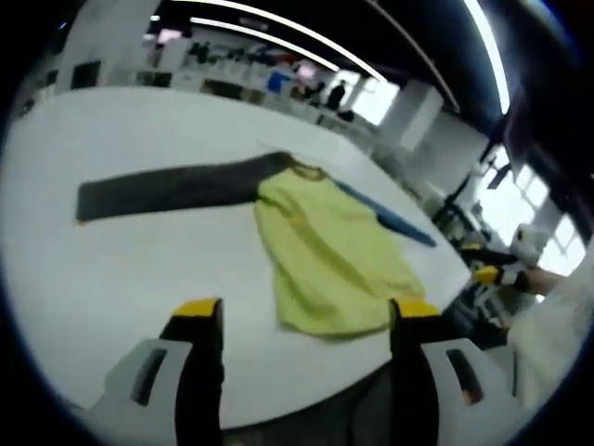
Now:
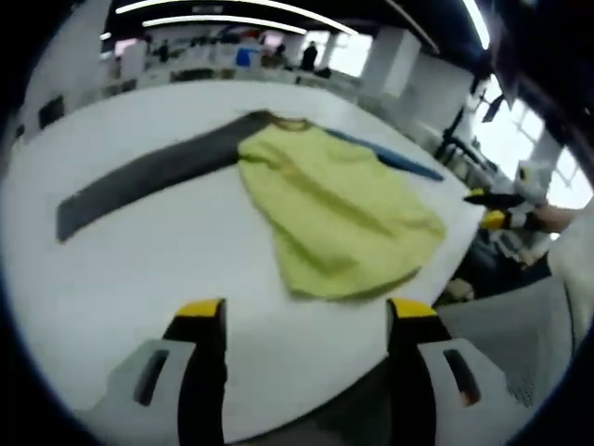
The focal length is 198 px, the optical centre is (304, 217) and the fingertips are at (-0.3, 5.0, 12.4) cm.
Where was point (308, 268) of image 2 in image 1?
[298, 307]
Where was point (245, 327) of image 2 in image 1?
[240, 343]
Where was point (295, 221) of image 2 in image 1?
[295, 266]
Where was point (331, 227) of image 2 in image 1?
[324, 277]
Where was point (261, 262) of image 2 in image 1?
[261, 295]
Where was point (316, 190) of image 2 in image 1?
[318, 242]
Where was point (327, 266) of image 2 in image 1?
[314, 308]
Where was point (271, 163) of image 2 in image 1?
[283, 209]
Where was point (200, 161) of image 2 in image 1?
[223, 192]
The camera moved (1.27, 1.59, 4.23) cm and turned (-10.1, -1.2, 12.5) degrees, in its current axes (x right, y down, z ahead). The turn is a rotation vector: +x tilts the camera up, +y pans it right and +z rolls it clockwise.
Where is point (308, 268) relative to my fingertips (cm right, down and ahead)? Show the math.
Same point in image 1: (298, 307)
Lens distortion: small
Without the rotation = (298, 307) rotated by (10.1, 1.2, -12.5) degrees = (317, 267)
Parallax in x = 317 − 308 = 9 px, too small to triangulate
Depth by eye ≈ 17.8 cm
Right of the camera = (x − centre x) × depth ÷ focal length = (308 − 304) × 17.8 ÷ 198 = 0.4 cm
Down from the camera = (y − centre y) × depth ÷ focal length = (268 − 217) × 17.8 ÷ 198 = 4.6 cm
Offset = (right, down, depth) − fingertips = (0.4, 4.6, 17.8) − (-0.3, 5.0, 12.4) = (0.7, -0.4, 5.4) cm
If I closed now, would that point be between the fingertips? no
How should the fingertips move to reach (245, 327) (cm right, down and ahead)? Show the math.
Same point in image 1: (240, 343)
Lens distortion: large, but it has little effect on this depth
Without the rotation = (240, 343) rotated by (10.1, 1.2, -12.5) degrees = (273, 307)
Parallax in x = 273 − 245 = 28 px
Pixels from centre = 273 − 304 = -31 px
Depth = (focal length × move right − pixels from centre × move ahead) ÷ parallax = (198 × 1.27 − (-31) × 4.23) ÷ 28 = (251.46 − (-131.13)) ÷ 28 = 382.59 ÷ 28 = 13.7 cm
Right of the camera ≈ -4.8 cm
Down from the camera ≈ 9.0 cm
Offset = (right, down, depth) − fingertips = (-4.8, 9.0, 13.7) − (-0.3, 5.0, 12.4) = (-4.5, 4.0, 1.3) cm
If I closed now, would that point be between the fingertips? no
